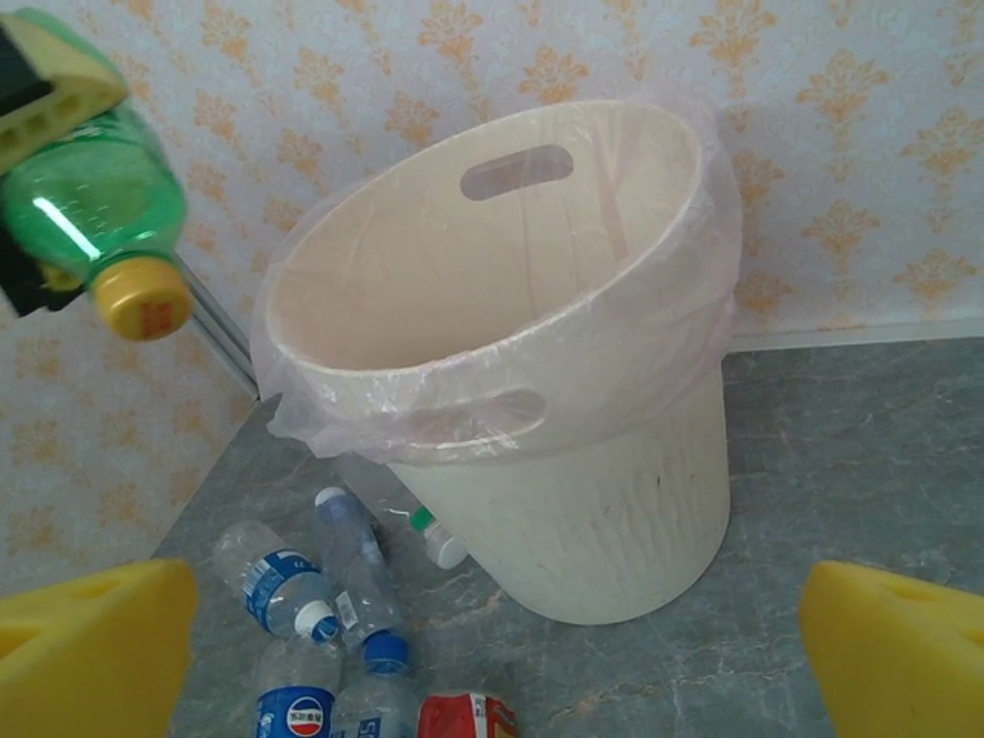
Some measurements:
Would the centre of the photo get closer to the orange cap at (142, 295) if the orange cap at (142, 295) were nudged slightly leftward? No
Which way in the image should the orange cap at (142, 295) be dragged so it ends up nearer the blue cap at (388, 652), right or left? Right
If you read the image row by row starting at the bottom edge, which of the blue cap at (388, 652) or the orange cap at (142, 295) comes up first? The blue cap
